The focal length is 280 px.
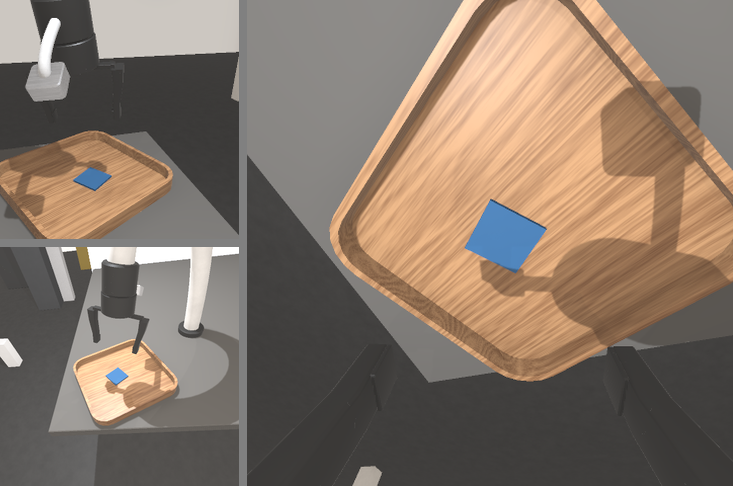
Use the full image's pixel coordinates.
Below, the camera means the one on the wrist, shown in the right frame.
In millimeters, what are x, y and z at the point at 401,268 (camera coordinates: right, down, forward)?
(-84, 24, 271)

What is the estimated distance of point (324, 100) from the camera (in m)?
0.207

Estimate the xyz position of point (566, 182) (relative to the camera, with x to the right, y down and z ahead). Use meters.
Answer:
(0.056, -0.044, 0.208)

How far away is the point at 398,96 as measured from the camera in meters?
0.198

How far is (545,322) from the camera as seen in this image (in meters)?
0.280

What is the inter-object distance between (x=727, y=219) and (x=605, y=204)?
0.086m

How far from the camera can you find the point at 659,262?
0.229 metres

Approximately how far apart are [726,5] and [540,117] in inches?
4.31

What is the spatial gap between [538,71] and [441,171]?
95mm

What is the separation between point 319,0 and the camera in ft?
0.580

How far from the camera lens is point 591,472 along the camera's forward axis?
1.840m

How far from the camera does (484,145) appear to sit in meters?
0.203

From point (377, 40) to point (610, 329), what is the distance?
0.286m

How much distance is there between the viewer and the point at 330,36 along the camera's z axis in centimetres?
18.6

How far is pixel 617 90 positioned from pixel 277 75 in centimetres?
23.3

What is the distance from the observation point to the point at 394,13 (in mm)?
175

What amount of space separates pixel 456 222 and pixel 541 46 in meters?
0.134

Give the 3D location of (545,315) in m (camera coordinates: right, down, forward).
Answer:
(0.054, 0.071, 0.275)
